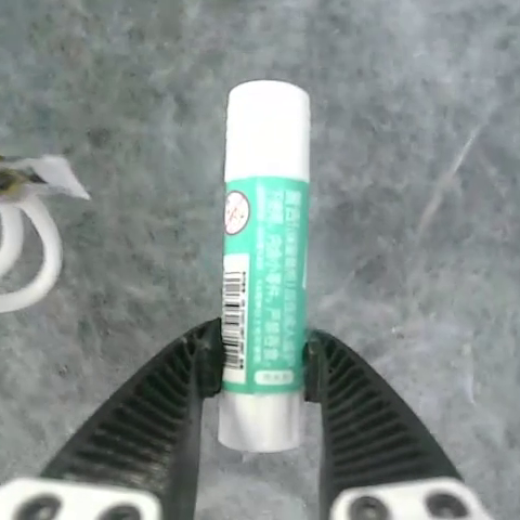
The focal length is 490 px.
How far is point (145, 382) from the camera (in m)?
0.105
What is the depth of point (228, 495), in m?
0.193
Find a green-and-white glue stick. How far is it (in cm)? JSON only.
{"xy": [267, 239], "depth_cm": 12.2}
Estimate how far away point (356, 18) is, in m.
0.140
